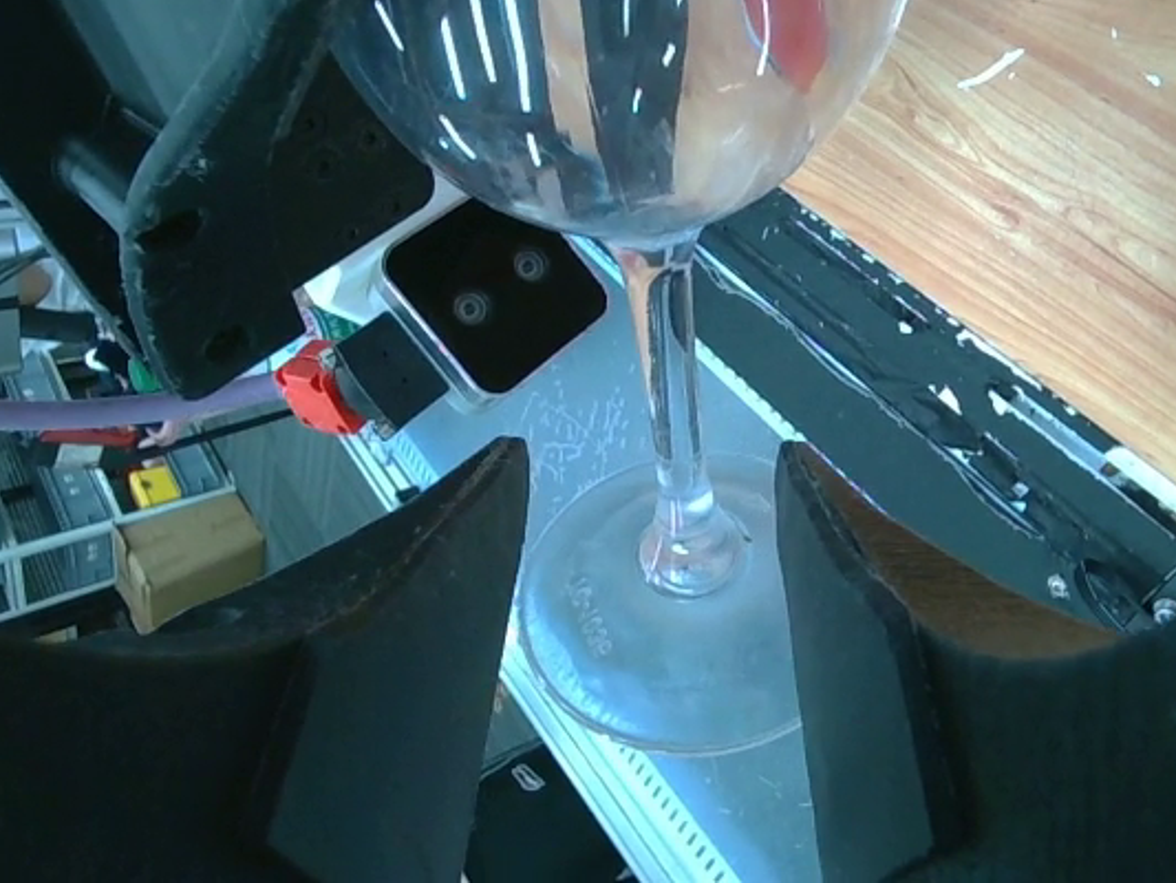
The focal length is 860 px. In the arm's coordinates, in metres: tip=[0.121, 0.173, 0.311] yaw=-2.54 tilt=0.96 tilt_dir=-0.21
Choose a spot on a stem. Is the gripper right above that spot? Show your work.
Stem: pixel (689, 550)
Spot straight below the gripper: (1171, 277)
Offset right in the picture ≈ 0.003 m
Offset up in the picture ≈ -0.019 m
Picture right, in the arm's axes = (cos(yaw), sin(yaw)) = (cos(-2.54), sin(-2.54)) = (-0.824, -0.566)
Picture up, in the arm's axes = (-sin(yaw), cos(yaw)) = (0.566, -0.824)
Move = offset right × picture right + offset up × picture up = 0.003 × (-0.824, -0.566) + (-0.019) × (0.566, -0.824) = (-0.013, 0.014) m
Target = tip + move = (0.121, 0.173) + (-0.013, 0.014) = (0.108, 0.187) m
Length of the move = √((-0.013)² + 0.014²) = 0.019 m
Lined up (within 0.02 m)? 0.019 < 0.02, so yes
